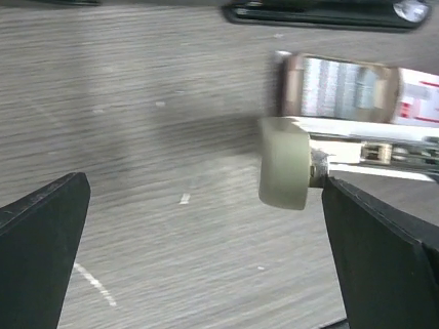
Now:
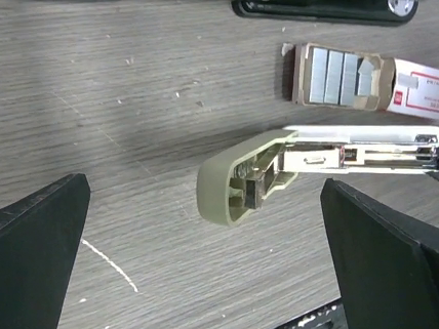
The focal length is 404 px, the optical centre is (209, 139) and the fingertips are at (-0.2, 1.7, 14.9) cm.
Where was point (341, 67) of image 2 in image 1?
[338, 77]
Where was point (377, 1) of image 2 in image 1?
[384, 6]
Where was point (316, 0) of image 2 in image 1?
[313, 5]
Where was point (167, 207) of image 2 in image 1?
[148, 220]
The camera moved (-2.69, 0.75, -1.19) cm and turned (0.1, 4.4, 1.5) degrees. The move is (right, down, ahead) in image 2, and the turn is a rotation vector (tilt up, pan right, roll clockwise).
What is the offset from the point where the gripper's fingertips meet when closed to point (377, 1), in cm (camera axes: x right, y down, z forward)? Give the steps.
In image 1: (384, 6)
Lens distortion: small
Without the rotation = (384, 6) rotated by (-0.1, -4.4, -1.5) degrees = (345, 7)
Disparity in x = 345 - 377 = -32 px
Pixels from centre = 345 - 209 = 136 px
Depth = (focal length * move right - pixels from centre * move ahead) / disparity = (404 * (-2.69) - 136 * (-1.19)) / (-32) = (-1086.76 - (-161.84)) / (-32) = -924.92 / (-32) = 28.9 cm
Right of the camera: about 12.2 cm
Down from the camera: about -10.0 cm
From the fingertips = (right, down, depth) - fingertips = (12.2, -10.0, 28.9) - (-0.2, 1.7, 14.9) = (12.4, -11.7, 14.0) cm
Between the fingers? no
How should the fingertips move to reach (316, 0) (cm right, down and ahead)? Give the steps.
In image 1: (313, 5)
Lens distortion: small
Without the rotation = (313, 5) rotated by (-0.1, -4.4, -1.5) degrees = (277, 6)
Disparity in x = 277 - 316 = -39 px
Pixels from centre = 277 - 209 = 68 px
Depth = (focal length * move right - pixels from centre * move ahead) / disparity = (404 * (-2.69) - 68 * (-1.19)) / (-39) = (-1086.76 - (-80.92)) / (-39) = -1005.84 / (-39) = 25.8 cm
Right of the camera = (x - centre x) * depth / focal length = (316 - 209) * 25.8 / 404 = 6.8 cm
Down from the camera = (y - centre y) * depth / focal length = (0 - 139) * 25.8 / 404 = -8.9 cm
From the fingertips = (right, down, depth) - fingertips = (6.8, -8.9, 25.8) - (-0.2, 1.7, 14.9) = (7.0, -10.6, 10.9) cm
Between the fingers? no
